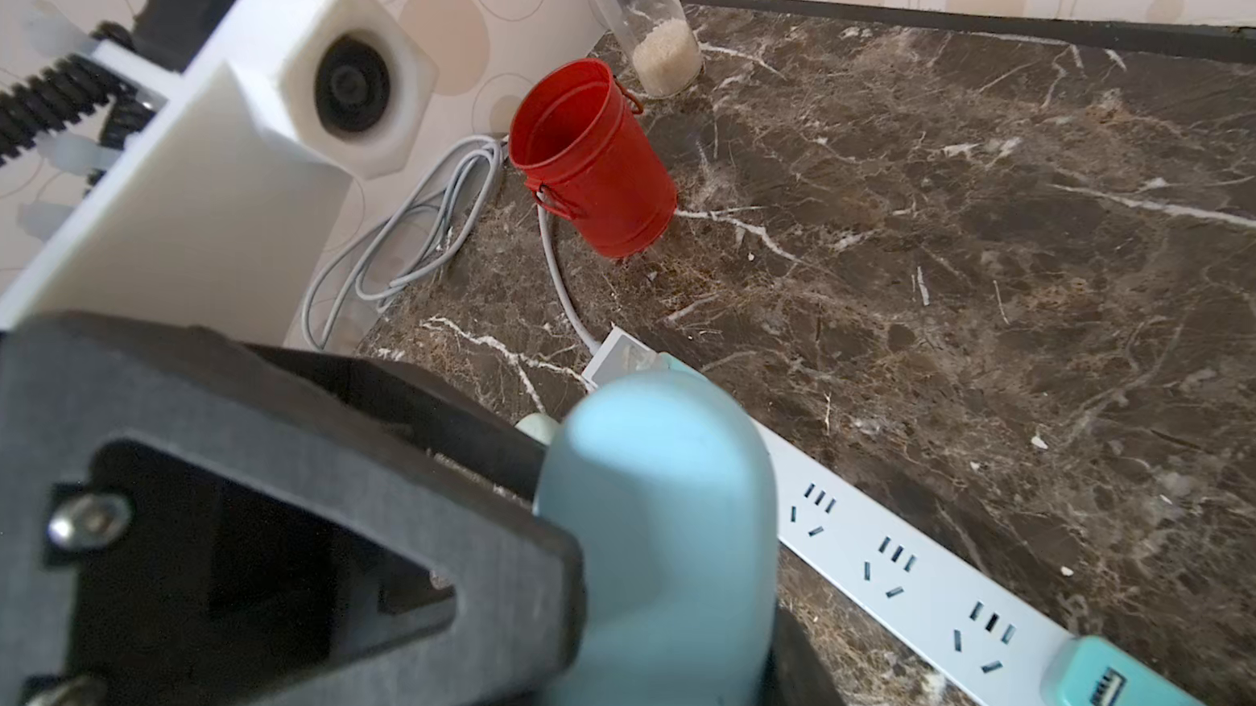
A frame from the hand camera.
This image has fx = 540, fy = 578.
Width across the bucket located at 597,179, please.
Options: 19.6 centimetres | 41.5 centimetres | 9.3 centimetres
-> 9.3 centimetres
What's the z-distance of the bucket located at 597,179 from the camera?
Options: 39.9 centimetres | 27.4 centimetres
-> 39.9 centimetres
